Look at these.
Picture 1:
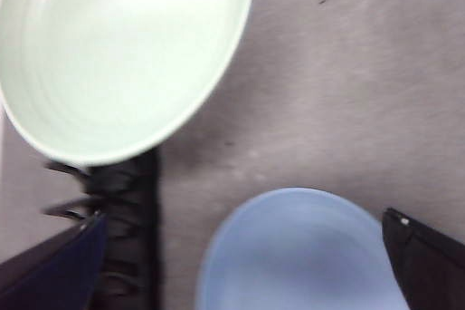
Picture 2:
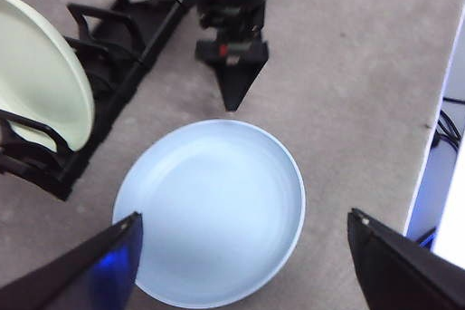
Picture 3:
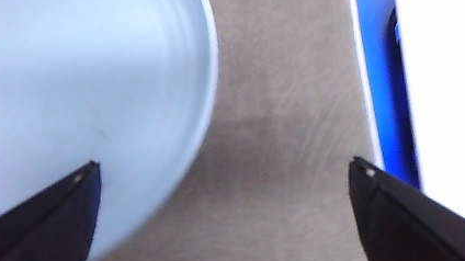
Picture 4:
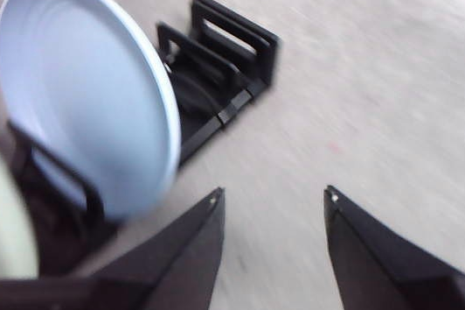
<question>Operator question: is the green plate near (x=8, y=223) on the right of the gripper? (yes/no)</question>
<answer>no</answer>
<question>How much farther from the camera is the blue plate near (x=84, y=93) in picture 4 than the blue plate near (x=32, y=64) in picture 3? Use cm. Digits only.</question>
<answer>4.7</answer>
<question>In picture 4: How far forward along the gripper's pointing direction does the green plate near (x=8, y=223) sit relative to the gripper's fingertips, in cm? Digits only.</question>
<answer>6.2</answer>
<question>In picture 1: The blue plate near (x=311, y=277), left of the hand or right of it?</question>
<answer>right</answer>
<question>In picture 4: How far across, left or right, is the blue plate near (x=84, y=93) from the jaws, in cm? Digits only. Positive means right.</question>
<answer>-15.6</answer>
